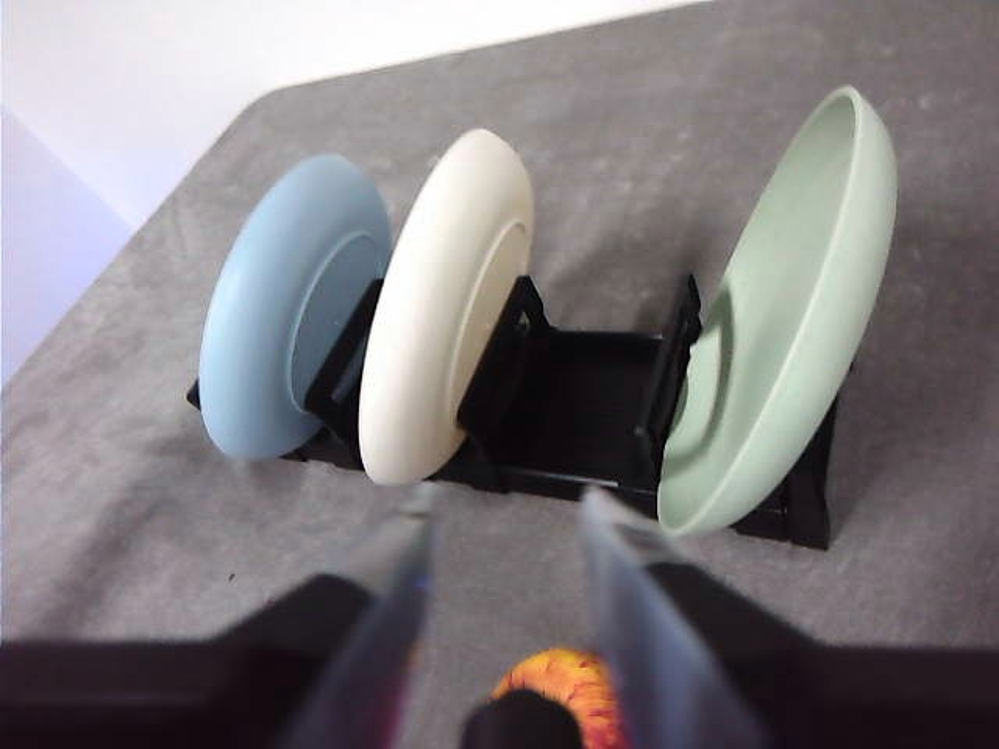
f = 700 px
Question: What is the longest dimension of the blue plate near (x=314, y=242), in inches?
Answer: 7.5 in

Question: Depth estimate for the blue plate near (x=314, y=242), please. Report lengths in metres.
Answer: 0.392 m

